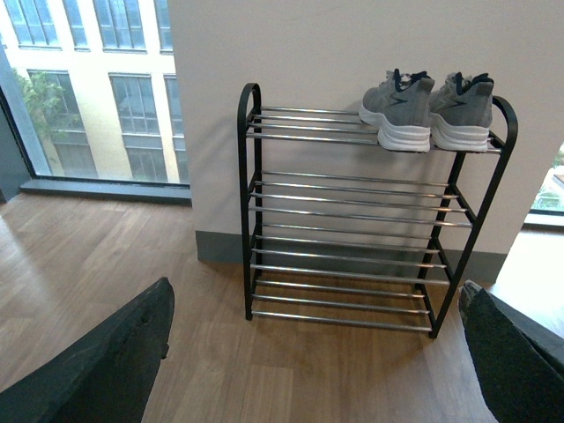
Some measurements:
viewer distance to the surface at (111, 268): 1.12 meters
the surface at (111, 268) to the surface at (475, 239) straight line: 1.03 meters
the surface at (55, 345) depth (from camera): 0.86 meters
nearest to cam (the surface at (151, 222)|the surface at (402, 228)): the surface at (402, 228)
the surface at (475, 239) camera distance: 0.68 meters
camera depth of the surface at (505, 327): 0.08 meters
